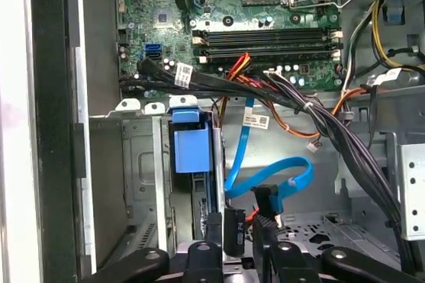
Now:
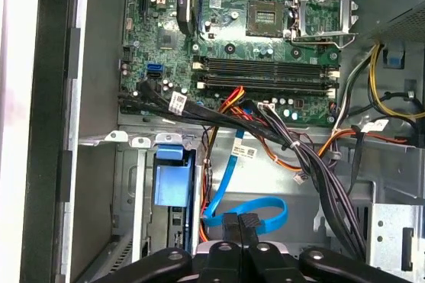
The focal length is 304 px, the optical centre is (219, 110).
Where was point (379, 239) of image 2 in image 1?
[412, 181]
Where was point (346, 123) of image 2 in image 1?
[353, 84]
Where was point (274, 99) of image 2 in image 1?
[279, 67]
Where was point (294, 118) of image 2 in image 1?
[302, 84]
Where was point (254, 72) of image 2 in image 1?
[255, 41]
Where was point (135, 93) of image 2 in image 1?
[136, 76]
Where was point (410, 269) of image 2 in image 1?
out of view
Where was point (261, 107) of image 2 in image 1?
[267, 75]
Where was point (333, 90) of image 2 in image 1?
[337, 51]
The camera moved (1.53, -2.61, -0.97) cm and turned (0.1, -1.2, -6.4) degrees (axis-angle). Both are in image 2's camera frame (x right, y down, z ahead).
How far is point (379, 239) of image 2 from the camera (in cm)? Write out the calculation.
Same point in image 1: (412, 181)
Lens distortion: small
Corrected for the turn = (412, 181) rotated by (-0.1, 1.2, 6.4) degrees = (412, 204)
Parallax in y = 204 − 239 = -35 px
Pixels from centre = 204 − 110 = 94 px
Depth = (focal length × move down − pixels from centre × move ahead) / parallax = (304 × (-2.61) − 94 × (-0.97)) / (-35) = (-793.44 − (-91.18)) / (-35) = -702.26 / (-35) = 20.1 cm
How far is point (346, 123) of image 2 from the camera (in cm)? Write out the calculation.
Same point in image 1: (353, 84)
Lens distortion: small
Corrected for the turn = (353, 84) rotated by (-0.1, 1.2, 6.4) degrees = (363, 100)
Parallax in y = 100 − 123 = -23 px
Pixels from centre = 100 − 110 = -10 px
Depth = (focal length × move down − pixels from centre × move ahead) / parallax = (304 × (-2.61) − (-10) × (-0.97)) / (-23) = (-793.44 − 9.7) / (-23) = -803.14 / (-23) = 34.9 cm
